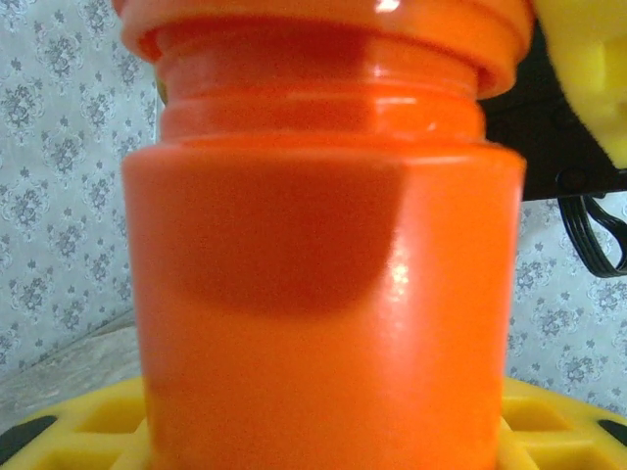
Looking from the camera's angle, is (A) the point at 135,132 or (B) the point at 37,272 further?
(A) the point at 135,132

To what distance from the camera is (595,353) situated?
58.3 cm

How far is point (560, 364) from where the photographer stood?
603 millimetres

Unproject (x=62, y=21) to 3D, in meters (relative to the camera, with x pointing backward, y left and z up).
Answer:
(-0.493, 0.332, 0.278)

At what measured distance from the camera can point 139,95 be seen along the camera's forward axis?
64.4 centimetres

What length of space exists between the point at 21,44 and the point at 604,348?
0.893m

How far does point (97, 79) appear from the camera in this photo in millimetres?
560

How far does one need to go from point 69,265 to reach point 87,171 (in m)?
0.149

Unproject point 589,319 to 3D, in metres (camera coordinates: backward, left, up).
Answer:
(-0.574, -0.409, -0.127)

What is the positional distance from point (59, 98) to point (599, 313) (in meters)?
0.828

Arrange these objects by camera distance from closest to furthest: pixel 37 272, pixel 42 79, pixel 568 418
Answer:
pixel 568 418
pixel 42 79
pixel 37 272

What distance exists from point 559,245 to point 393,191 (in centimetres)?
62.6

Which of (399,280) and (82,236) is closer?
(399,280)

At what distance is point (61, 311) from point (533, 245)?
73.5 centimetres

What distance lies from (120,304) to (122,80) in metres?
0.398

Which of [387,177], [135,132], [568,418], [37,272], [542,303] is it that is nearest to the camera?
[387,177]

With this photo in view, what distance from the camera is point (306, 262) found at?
43mm

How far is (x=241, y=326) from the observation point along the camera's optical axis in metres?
0.045

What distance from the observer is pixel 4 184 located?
0.475m

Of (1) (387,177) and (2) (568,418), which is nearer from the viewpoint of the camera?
(1) (387,177)

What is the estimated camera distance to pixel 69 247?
58.6 cm

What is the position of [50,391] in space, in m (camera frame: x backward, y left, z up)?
(-0.512, 0.361, -0.210)

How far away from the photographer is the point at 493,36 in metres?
0.046
